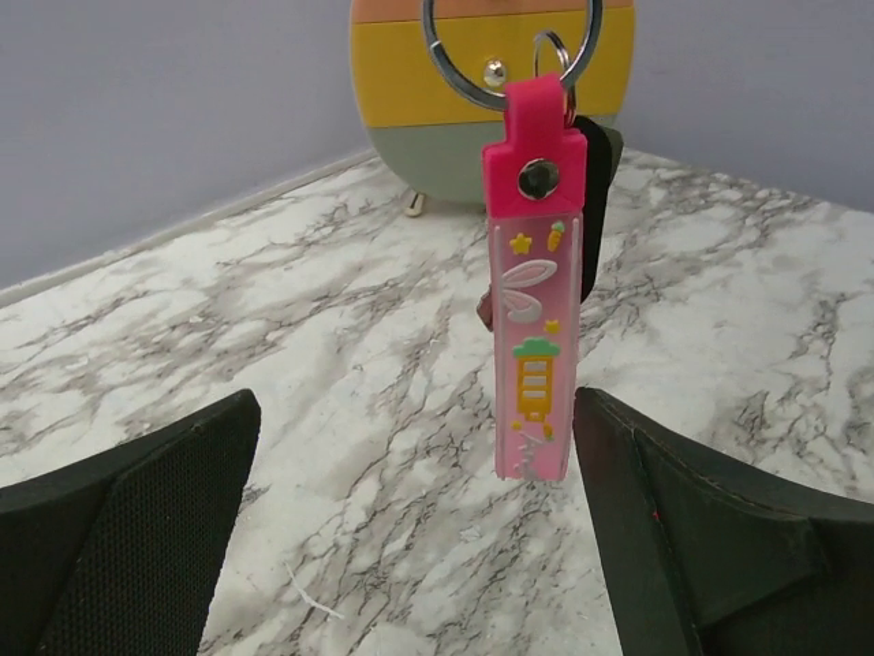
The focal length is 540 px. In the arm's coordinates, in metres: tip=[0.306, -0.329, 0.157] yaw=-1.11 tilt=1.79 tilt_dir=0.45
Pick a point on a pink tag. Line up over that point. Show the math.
Pink tag: at (533, 171)
Going straight down, the gripper lands at: (442, 631)
Error right in the picture ≈ 0.027 m
Error up in the picture ≈ -0.015 m, ignoring height (the point only appears above the landing spot because of the viewpoint)
Picture right, in the arm's axes = (cos(yaw), sin(yaw)) = (cos(-1.11), sin(-1.11)) = (0.445, -0.896)
Picture up, in the arm's axes = (-sin(yaw), cos(yaw)) = (0.896, 0.445)
Move = error right × picture right + error up × picture up = 0.027 × (0.445, -0.896) + (-0.015) × (0.896, 0.445) = (-0.001, -0.031) m
Target = tip + move = (0.306, -0.329) + (-0.001, -0.031) = (0.305, -0.360) m
Length of the move = √((-0.001)² + (-0.031)²) = 0.031 m
Lined up already (within 0.02 m)? 0.031 ≥ 0.02, so no
